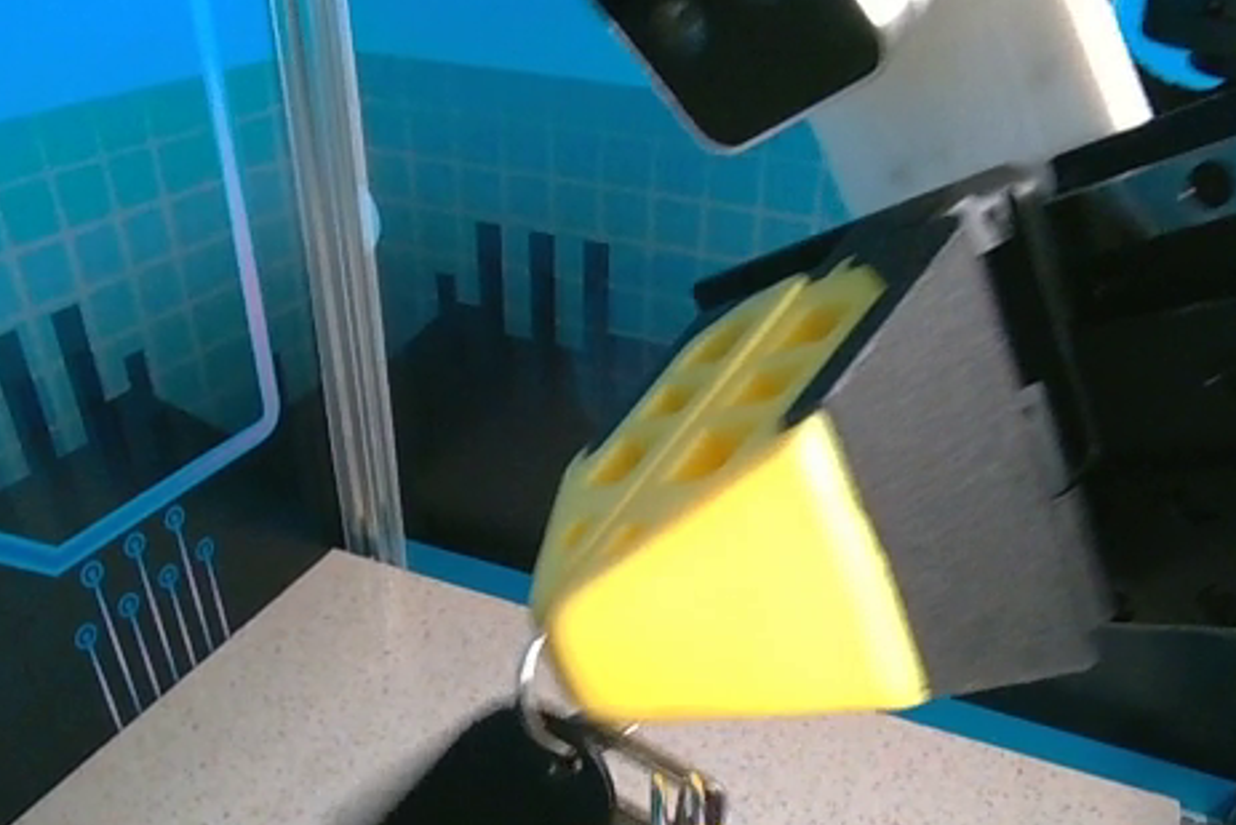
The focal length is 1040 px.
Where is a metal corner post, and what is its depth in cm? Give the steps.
Pixel: (351, 380)
Endpoints: (303, 233), (366, 224)
Apparent span = sqrt((366 - 303)^2 + (233 - 224)^2) = 64 px
Physical span ≈ 4.7 cm
Depth = focal length * physical span / apparent span = 1040 * 4.7 / 64 = 76.4 cm
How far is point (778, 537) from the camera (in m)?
0.111
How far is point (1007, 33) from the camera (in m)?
0.145
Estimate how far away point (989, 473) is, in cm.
12.3
